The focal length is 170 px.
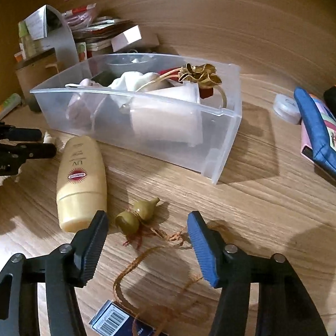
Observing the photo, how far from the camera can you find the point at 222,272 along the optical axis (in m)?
0.060

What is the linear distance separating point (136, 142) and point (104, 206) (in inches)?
3.02

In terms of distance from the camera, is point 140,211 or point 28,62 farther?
point 28,62

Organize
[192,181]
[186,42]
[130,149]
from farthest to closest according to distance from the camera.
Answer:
[186,42], [130,149], [192,181]

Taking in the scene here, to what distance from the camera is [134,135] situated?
0.170 meters

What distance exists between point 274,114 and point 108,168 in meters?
0.307

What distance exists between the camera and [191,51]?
0.992ft

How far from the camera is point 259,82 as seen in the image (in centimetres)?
28.9

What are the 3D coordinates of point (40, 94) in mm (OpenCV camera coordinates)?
(-159, -98, 164)

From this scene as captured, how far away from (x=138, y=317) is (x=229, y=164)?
0.558 ft

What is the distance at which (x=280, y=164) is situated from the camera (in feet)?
0.625

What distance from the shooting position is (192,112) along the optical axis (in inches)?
4.83

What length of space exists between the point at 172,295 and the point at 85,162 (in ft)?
0.434

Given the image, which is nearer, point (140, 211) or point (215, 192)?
point (140, 211)

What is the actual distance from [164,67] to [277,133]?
21.0cm

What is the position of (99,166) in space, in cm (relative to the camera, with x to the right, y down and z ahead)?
(-6.3, -0.2, 15.3)

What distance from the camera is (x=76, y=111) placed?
0.171m

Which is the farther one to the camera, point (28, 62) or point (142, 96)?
point (28, 62)

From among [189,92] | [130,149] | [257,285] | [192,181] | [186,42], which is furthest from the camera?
[186,42]

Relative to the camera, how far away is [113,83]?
7.42 inches

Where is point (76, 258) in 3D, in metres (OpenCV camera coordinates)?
(-0.037, 0.038, 0.058)

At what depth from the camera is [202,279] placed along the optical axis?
4.27 inches

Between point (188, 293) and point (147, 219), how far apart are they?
6.7cm
